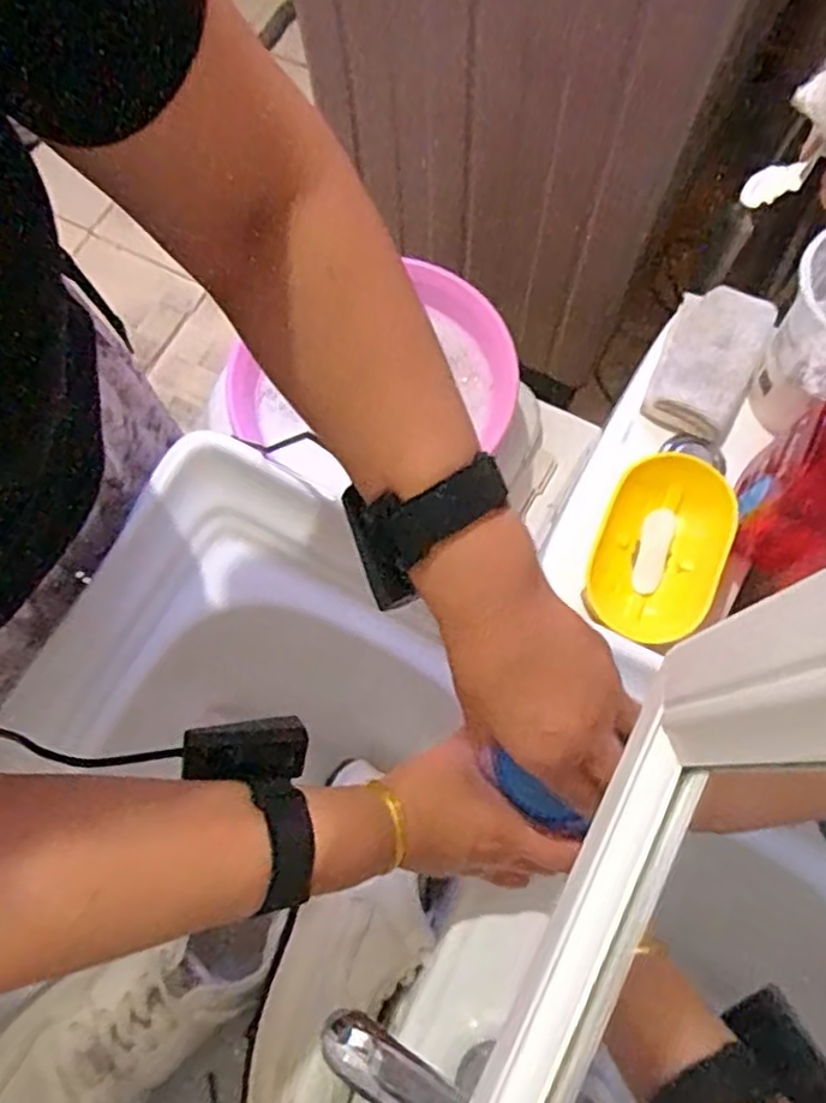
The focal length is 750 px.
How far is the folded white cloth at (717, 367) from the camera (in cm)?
65.1
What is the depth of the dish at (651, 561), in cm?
57.2
